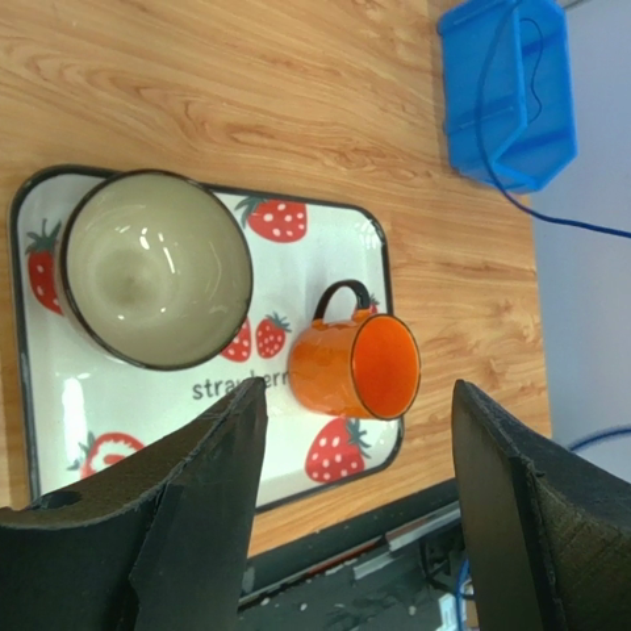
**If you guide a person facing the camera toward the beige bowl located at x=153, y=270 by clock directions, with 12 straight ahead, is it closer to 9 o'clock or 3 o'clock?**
3 o'clock

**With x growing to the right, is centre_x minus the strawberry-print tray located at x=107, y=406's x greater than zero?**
yes

